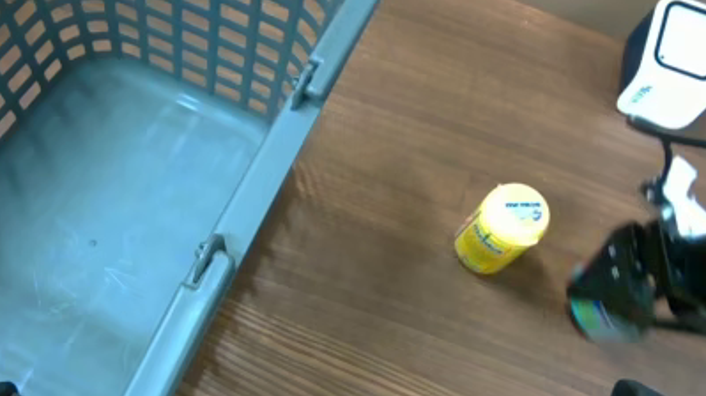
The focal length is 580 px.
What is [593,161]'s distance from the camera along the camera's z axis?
656 mm

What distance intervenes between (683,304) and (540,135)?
0.251 metres

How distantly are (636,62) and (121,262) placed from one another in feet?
1.958

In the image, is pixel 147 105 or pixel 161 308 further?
pixel 147 105

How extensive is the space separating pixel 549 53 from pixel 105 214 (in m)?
0.547

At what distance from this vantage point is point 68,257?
0.459 meters

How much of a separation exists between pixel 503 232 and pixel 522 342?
0.395ft

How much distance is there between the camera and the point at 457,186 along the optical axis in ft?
1.985

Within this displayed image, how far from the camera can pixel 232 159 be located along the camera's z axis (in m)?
0.533

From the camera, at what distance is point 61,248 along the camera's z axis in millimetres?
462

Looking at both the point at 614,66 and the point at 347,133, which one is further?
the point at 614,66

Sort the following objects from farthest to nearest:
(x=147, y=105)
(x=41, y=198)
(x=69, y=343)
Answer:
(x=147, y=105), (x=41, y=198), (x=69, y=343)

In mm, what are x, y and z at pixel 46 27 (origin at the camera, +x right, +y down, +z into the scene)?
(-264, -147, 480)

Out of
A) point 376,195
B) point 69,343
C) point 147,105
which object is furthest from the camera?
point 376,195

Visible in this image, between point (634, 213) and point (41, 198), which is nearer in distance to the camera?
point (41, 198)

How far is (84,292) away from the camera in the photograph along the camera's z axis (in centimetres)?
45.0

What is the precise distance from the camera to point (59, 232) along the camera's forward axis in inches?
18.36

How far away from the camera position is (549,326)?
0.552 metres

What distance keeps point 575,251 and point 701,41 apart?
290 mm

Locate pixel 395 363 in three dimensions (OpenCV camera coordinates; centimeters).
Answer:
(3.7, 14.6, 50.6)

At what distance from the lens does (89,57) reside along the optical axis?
1.753 ft

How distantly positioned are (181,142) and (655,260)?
0.416 m

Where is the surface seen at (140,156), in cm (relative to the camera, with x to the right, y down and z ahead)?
(-19.4, -3.8, 51.4)
